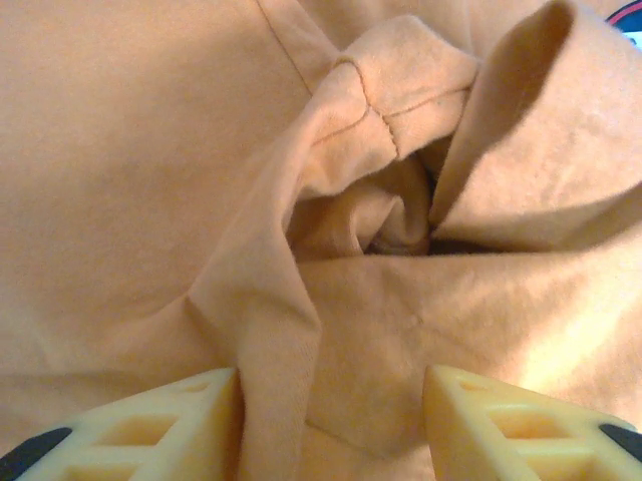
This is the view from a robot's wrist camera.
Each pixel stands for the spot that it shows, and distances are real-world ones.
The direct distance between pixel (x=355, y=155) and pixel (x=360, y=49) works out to 2 cm.
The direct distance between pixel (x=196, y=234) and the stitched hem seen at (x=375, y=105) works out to 6 cm.
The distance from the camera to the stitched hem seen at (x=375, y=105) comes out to 8 cm.
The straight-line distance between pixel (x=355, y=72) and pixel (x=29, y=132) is 8 cm.
